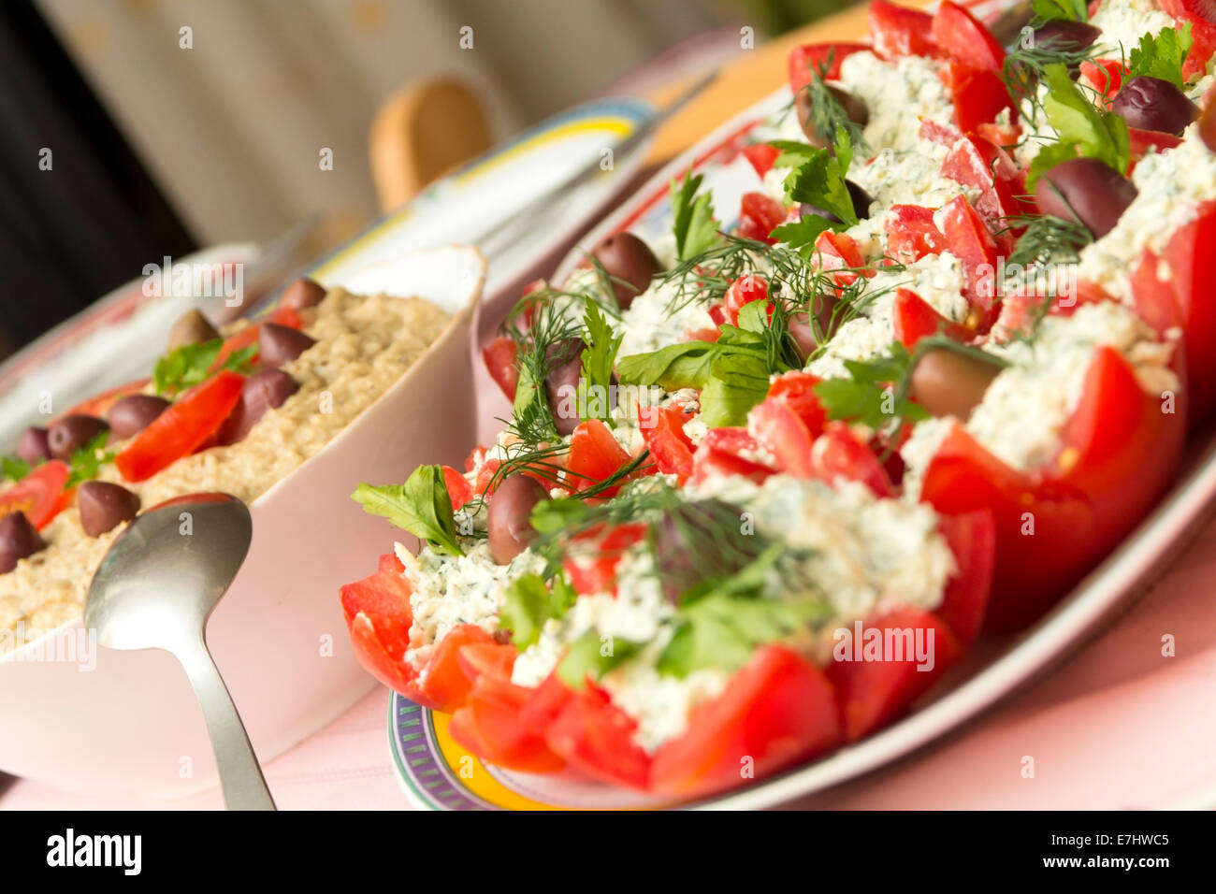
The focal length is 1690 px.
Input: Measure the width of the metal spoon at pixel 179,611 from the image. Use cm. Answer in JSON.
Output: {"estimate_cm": 4.4}
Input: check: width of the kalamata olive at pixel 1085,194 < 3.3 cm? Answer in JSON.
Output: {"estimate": true}
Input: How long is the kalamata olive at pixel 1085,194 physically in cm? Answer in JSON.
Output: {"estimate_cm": 2.3}
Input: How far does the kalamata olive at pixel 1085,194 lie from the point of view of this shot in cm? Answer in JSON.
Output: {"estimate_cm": 40.0}
